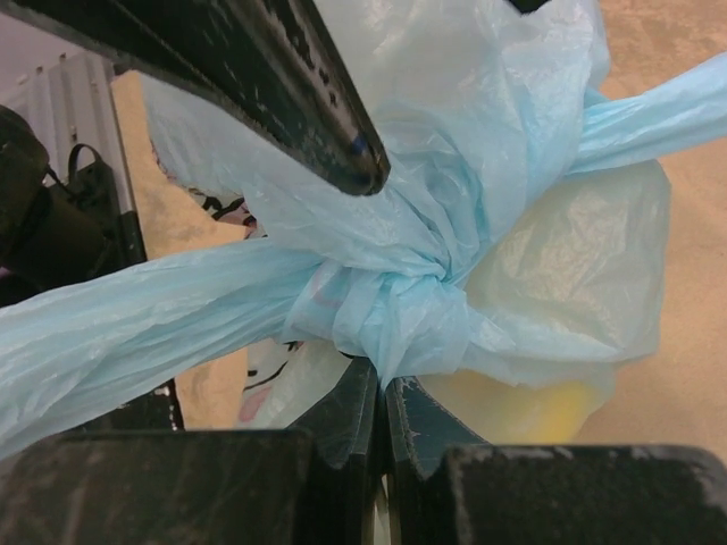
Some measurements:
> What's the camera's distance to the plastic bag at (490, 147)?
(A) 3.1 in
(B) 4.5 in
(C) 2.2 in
B
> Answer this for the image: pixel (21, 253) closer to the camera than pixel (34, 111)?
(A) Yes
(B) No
A
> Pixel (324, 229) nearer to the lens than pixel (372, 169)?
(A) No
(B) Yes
A
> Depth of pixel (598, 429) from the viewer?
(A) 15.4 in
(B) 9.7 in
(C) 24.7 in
B
